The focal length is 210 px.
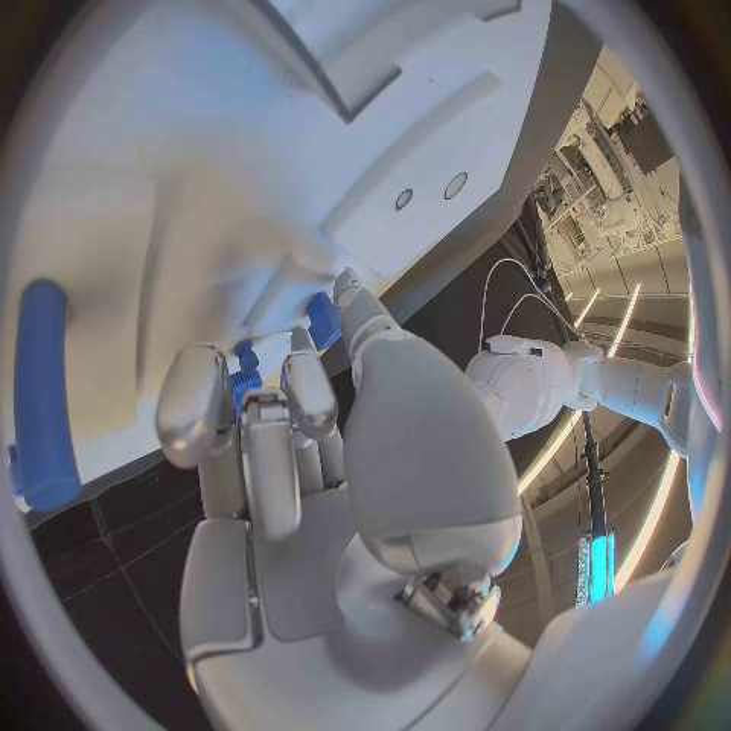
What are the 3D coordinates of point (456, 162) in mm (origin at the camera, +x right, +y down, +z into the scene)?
(57, -95, 90)

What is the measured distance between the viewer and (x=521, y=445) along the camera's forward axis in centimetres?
94.2

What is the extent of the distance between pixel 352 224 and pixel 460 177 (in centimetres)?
8.5

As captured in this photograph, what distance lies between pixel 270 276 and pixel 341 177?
0.171ft

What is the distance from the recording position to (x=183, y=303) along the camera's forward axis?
0.219 ft

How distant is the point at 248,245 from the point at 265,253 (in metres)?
0.010

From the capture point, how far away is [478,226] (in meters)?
0.255

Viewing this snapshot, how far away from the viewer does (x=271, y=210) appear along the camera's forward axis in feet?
0.218

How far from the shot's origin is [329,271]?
0.123 meters

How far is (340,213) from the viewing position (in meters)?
0.088

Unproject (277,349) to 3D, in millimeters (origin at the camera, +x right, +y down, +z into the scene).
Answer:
(-73, -11, 178)

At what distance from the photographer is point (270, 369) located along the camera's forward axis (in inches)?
8.06

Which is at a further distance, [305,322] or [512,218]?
[512,218]

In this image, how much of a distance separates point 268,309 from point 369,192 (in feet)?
0.239

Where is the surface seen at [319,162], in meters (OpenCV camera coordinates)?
(-0.015, -0.060, 0.061)

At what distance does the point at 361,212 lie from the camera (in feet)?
0.295

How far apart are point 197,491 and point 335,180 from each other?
31.86 inches

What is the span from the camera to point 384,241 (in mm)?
126

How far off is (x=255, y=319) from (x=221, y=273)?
0.126 ft

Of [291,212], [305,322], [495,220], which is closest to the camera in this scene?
[291,212]

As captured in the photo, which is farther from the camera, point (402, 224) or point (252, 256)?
point (402, 224)

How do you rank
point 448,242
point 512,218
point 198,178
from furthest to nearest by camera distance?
point 512,218 → point 448,242 → point 198,178

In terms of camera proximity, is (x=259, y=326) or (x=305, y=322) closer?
(x=259, y=326)
